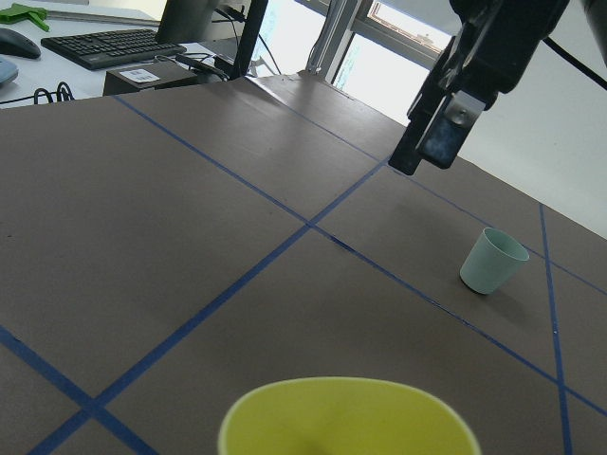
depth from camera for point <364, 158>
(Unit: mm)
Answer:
966
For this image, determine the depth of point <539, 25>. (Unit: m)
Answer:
0.253
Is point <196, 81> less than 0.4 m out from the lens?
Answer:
No.
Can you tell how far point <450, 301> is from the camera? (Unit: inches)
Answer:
25.1
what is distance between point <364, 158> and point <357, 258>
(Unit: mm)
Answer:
393
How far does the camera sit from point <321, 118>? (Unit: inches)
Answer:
41.8
